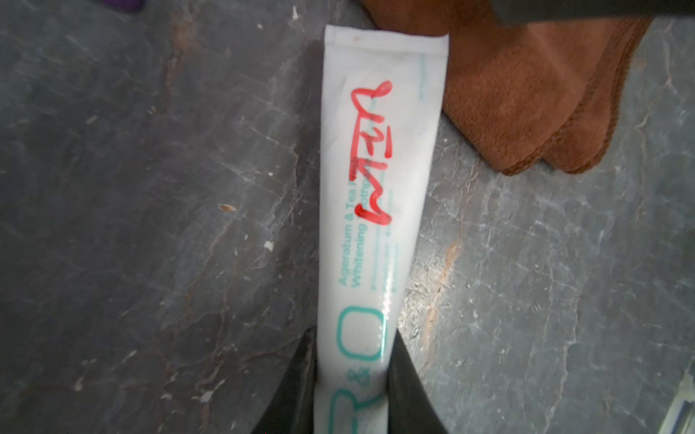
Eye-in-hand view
### What's the camera depth reading for the spot at pixel (276, 219) (cm)? A rough figure will do.
12 centimeters

### Does the camera see the spot at pixel (125, 419) at a greater distance than the spot at pixel (533, 347)? (yes/no)
No

### need distance the spot at pixel (125, 419) to the spot at pixel (244, 408)
Give it in cm. A rough figure will do.
5 centimeters

